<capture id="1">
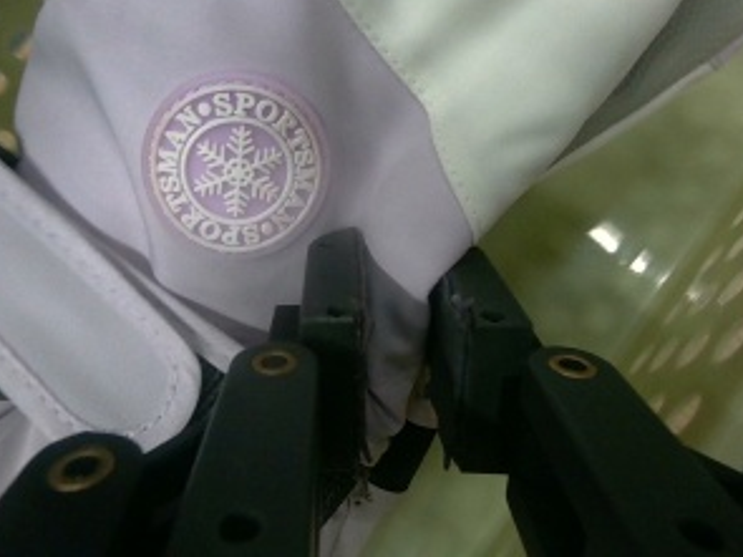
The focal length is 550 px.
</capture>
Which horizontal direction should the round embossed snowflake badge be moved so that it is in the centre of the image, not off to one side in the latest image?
right
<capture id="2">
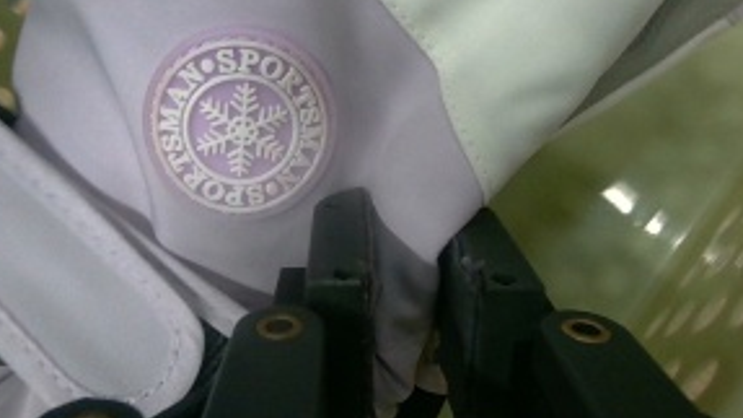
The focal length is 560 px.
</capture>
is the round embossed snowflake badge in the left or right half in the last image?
left
